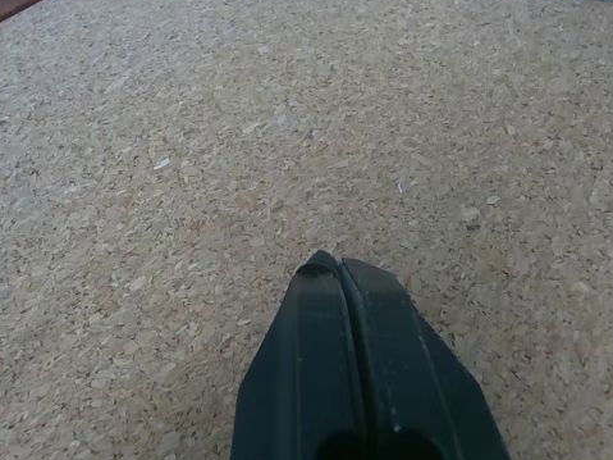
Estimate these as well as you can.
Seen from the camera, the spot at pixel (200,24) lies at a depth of 17 centimetres.
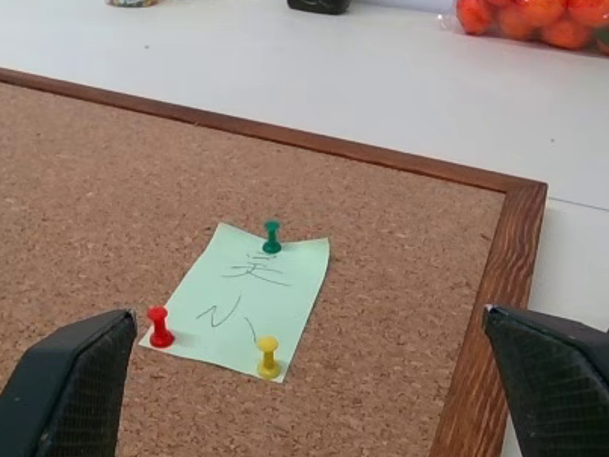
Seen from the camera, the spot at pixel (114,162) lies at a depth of 31 centimetres.
